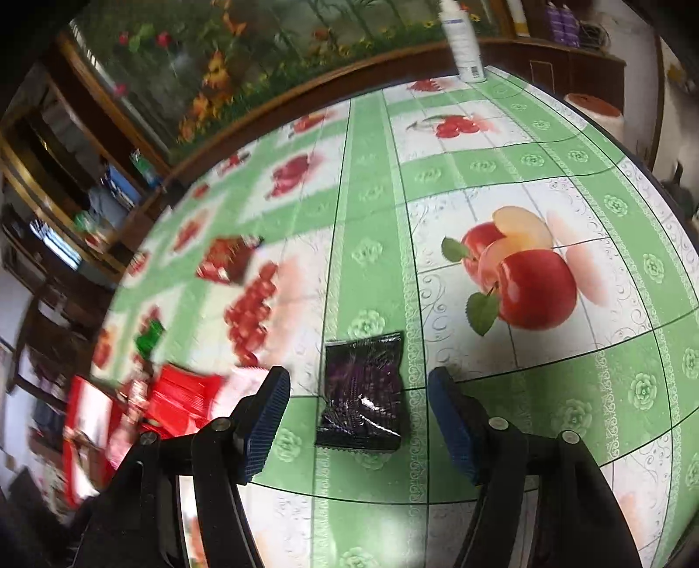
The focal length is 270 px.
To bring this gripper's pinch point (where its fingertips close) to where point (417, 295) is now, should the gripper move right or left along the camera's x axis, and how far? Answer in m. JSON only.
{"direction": "right", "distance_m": 0.034}

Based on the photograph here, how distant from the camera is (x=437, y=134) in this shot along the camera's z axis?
9.12 inches

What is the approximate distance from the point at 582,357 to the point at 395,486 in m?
0.110

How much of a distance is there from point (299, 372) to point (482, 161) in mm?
217

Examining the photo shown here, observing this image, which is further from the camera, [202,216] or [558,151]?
[202,216]

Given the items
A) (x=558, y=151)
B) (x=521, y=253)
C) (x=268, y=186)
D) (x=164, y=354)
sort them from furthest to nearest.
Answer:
(x=268, y=186) → (x=164, y=354) → (x=558, y=151) → (x=521, y=253)

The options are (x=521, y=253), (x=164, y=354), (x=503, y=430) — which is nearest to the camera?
(x=503, y=430)

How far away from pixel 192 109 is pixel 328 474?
1.458 meters

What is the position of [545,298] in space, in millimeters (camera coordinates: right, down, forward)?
(101, -1, 118)

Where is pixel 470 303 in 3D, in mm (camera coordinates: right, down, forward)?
(61, 1, 135)

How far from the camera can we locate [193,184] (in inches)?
21.09

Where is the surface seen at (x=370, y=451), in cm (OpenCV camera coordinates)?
(0.7, 7.2, 11.4)

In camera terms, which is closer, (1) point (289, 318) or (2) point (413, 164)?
(1) point (289, 318)

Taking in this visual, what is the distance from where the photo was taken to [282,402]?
102 mm

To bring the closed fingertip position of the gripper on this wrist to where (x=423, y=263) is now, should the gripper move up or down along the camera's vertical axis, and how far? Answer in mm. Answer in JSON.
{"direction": "up", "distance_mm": 59}

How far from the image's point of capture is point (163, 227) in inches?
18.52

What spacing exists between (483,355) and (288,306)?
0.131m

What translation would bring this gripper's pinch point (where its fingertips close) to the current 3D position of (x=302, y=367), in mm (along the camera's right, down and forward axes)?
(-34, 4, 27)

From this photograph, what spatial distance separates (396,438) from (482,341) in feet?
0.204

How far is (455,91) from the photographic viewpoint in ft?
0.934

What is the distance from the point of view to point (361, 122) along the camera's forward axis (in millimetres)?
313

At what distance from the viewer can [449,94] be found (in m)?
0.286

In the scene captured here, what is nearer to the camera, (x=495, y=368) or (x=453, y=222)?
(x=495, y=368)

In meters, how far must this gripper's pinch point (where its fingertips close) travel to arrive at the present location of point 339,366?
0.016

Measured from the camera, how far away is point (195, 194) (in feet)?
1.547

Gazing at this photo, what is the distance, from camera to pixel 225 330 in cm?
20.1

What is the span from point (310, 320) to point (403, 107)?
0.324 meters
